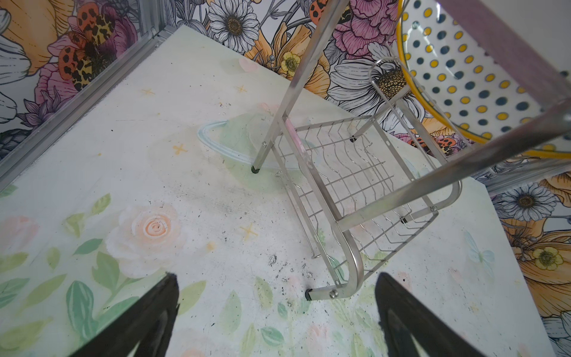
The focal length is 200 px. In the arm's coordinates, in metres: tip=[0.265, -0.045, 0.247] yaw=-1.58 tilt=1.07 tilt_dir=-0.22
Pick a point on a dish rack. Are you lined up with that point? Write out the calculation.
Dish rack: at (361, 217)
Going straight down, the gripper lands at: (215, 302)
Gap right in the picture ≈ 0.105 m
Gap up in the picture ≈ 0.062 m
Picture right, in the arm's axes = (cos(yaw), sin(yaw)) = (cos(-1.58), sin(-1.58)) = (-0.009, -1.000)
Picture up, in the arm's axes = (-sin(yaw), cos(yaw)) = (1.000, -0.009)
Move = gap right · picture right + gap up · picture up = 0.105 · (-0.009, -1.000) + 0.062 · (1.000, -0.009) = (0.061, -0.106) m
Goal = tip + move = (0.265, -0.045) + (0.061, -0.106) = (0.326, -0.151) m
Distance to move = √(0.061² + (-0.106)²) = 0.122 m
Lined up (within 0.02 m)? 0.122 ≥ 0.02, so no
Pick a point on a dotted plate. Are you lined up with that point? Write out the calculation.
Dotted plate: at (482, 101)
Going straight down, the gripper lands at: (215, 302)
Gap right in the picture ≈ 0.162 m
Gap up in the picture ≈ 0.127 m
Picture right, in the arm's axes = (cos(yaw), sin(yaw)) = (cos(-1.58), sin(-1.58)) = (-0.009, -1.000)
Picture up, in the arm's axes = (-sin(yaw), cos(yaw)) = (1.000, -0.009)
Move = gap right · picture right + gap up · picture up = 0.162 · (-0.009, -1.000) + 0.127 · (1.000, -0.009) = (0.126, -0.163) m
Goal = tip + move = (0.265, -0.045) + (0.126, -0.163) = (0.391, -0.208) m
Distance to move = √(0.126² + (-0.163)²) = 0.206 m
Lined up (within 0.02 m)? 0.206 ≥ 0.02, so no
